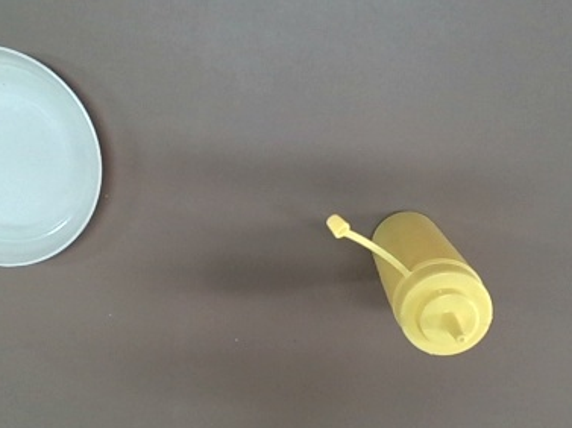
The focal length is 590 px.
The spot at (414, 178) — depth in centimetres? Format: JSON Answer: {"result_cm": 53.5}
The spot at (214, 178) — depth in centimetres? Format: JSON Answer: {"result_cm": 53.9}
The spot at (213, 232) — depth in centimetres? Format: JSON Answer: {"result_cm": 55.2}
The spot at (97, 307) — depth in centimetres? Format: JSON Answer: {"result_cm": 57.4}
The spot at (158, 66) — depth in centimetres? Format: JSON Answer: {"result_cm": 51.5}
The spot at (267, 105) — depth in centimetres? Format: JSON Answer: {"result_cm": 52.2}
How much distance separates the camera from the spot at (431, 210) in centimetres? Format: JSON Answer: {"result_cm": 54.3}
I need the actual distance from the spot at (267, 105) to the spot at (158, 66), not the on-screen one. In centimetres, please. Format: JSON Answer: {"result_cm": 10.1}
